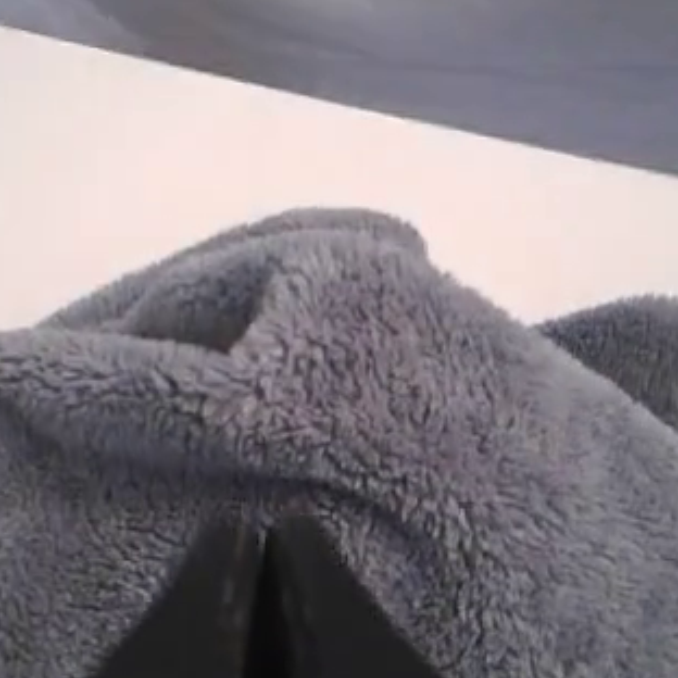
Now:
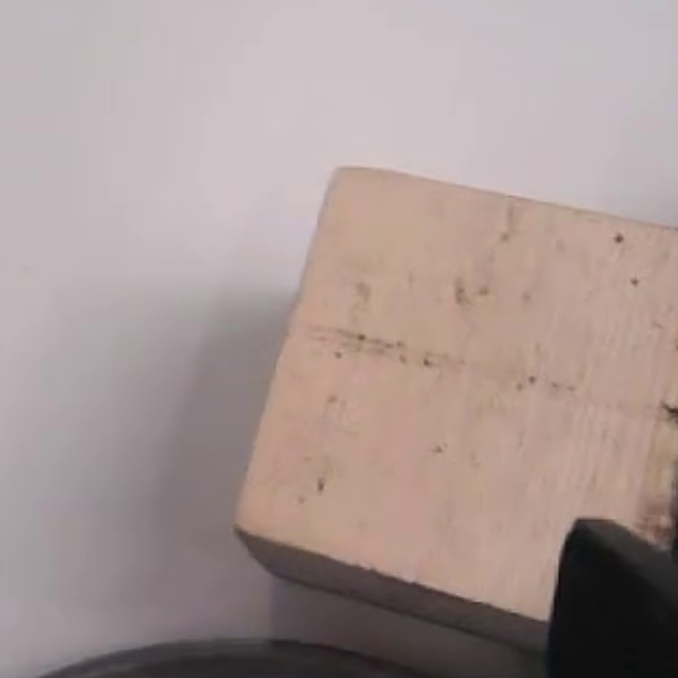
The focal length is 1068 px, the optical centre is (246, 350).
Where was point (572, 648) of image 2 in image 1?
on the gripper
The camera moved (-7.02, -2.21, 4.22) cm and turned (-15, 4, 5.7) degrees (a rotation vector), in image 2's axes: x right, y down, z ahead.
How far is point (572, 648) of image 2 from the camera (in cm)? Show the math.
Match in image 1: it moves with the camera, so can't triangulate
Depth by eye ~ 11.3 cm
